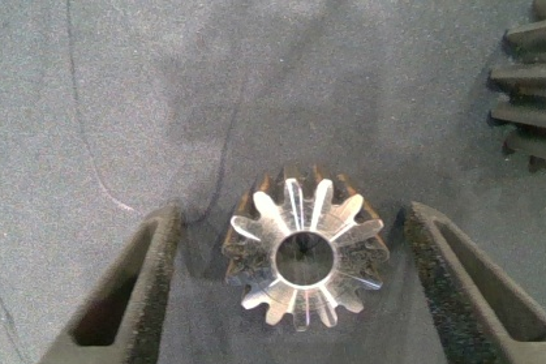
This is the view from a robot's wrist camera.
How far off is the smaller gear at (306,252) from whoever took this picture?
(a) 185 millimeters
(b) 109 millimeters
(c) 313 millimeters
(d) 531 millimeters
(b)
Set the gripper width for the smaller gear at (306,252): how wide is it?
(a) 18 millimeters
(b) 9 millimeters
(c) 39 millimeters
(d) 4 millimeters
(c)
